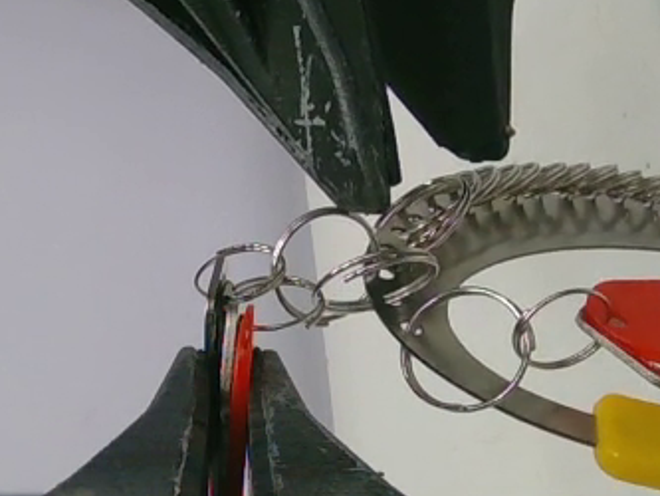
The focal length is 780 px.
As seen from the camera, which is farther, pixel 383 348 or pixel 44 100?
pixel 44 100

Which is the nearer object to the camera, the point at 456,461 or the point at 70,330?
the point at 456,461

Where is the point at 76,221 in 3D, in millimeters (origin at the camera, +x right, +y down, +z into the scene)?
(-247, -26, 735)

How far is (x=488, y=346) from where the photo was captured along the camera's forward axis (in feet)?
1.594

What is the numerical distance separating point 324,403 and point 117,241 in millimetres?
253

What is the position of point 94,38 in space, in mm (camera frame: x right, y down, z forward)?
(-252, -224, 812)

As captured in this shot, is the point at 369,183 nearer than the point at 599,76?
Yes

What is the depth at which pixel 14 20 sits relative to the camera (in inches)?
31.08

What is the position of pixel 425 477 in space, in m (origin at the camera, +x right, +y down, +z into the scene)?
(0.067, 0.163, 0.559)

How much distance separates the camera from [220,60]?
152 mm

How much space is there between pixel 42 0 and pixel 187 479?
834mm

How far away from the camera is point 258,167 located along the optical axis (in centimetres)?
81.9

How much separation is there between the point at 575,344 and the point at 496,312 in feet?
0.247

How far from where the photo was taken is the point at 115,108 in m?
0.792

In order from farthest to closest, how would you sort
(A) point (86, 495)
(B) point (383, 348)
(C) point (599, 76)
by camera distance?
(B) point (383, 348), (C) point (599, 76), (A) point (86, 495)

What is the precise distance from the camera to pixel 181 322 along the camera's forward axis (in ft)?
2.407

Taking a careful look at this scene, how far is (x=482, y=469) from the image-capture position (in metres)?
0.491

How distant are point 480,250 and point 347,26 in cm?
5.7

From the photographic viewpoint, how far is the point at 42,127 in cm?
75.7

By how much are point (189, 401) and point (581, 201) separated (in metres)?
0.094

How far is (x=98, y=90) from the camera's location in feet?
2.600

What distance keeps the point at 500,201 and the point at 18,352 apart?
23.99 inches

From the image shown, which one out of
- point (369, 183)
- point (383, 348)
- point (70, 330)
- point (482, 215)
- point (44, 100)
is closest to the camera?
point (369, 183)
